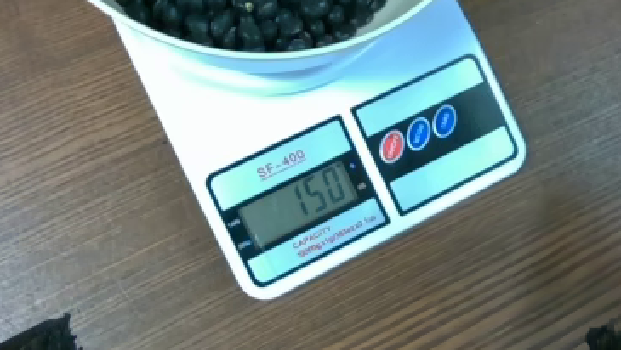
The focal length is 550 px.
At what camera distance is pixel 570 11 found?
295mm

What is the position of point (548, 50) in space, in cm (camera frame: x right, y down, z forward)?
(13.0, -6.8, 29.1)

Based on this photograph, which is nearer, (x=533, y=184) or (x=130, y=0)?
(x=130, y=0)

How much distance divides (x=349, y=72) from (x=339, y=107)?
0.058 feet

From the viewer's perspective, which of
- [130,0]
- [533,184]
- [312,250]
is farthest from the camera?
[533,184]

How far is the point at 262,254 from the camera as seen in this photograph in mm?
252

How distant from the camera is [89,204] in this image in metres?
0.266

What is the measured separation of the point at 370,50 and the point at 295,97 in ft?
0.140

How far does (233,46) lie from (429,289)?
15.0 centimetres

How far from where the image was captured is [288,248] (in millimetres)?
253

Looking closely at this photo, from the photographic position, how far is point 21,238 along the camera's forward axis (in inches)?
10.34

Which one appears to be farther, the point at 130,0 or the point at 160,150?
the point at 160,150

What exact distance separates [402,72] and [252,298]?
12.9 cm

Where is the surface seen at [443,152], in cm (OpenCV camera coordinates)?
(6.4, -1.1, 26.2)

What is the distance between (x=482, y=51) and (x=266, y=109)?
0.359ft

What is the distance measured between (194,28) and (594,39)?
0.218m

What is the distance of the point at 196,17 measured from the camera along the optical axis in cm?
21.5

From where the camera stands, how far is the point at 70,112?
0.885 ft

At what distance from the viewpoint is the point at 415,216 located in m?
0.261

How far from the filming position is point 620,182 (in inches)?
11.23

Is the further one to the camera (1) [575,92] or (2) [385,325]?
(1) [575,92]

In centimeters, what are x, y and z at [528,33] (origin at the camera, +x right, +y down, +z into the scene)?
(11.9, -7.8, 29.1)

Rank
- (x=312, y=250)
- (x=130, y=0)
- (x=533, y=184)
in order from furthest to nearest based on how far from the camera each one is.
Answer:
1. (x=533, y=184)
2. (x=312, y=250)
3. (x=130, y=0)
